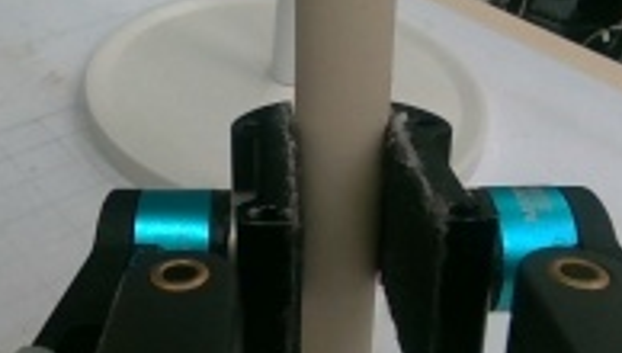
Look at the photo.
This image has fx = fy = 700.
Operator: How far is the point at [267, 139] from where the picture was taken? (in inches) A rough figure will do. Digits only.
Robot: 4
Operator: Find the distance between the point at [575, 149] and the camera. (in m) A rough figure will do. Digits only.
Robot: 0.37
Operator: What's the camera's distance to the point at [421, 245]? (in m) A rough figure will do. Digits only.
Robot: 0.08
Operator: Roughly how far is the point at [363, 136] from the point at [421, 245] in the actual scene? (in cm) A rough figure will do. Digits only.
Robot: 2
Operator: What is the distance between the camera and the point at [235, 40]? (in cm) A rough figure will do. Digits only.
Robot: 40
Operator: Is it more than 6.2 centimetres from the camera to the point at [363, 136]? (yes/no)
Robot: Yes.
